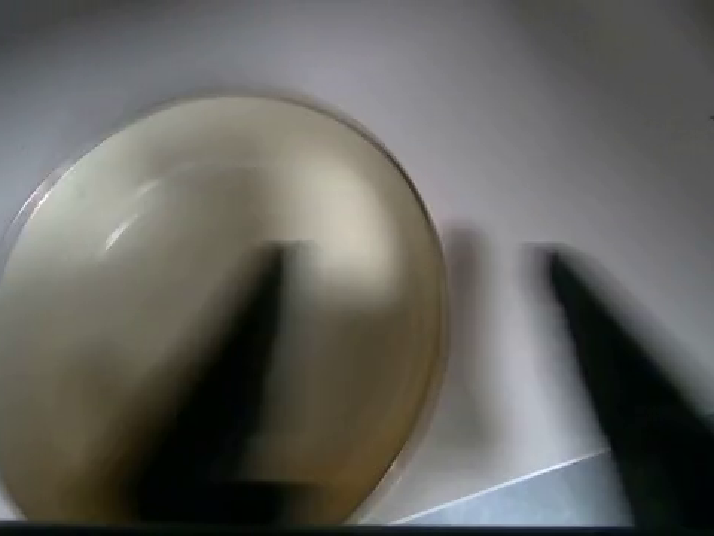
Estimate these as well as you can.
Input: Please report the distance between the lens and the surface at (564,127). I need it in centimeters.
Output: 16.6 cm.
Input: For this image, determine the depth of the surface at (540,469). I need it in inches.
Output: 5.5 in.
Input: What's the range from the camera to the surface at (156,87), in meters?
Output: 0.209 m.
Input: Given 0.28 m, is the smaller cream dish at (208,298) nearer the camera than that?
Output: Yes.
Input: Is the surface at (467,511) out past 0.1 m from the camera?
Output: Yes.
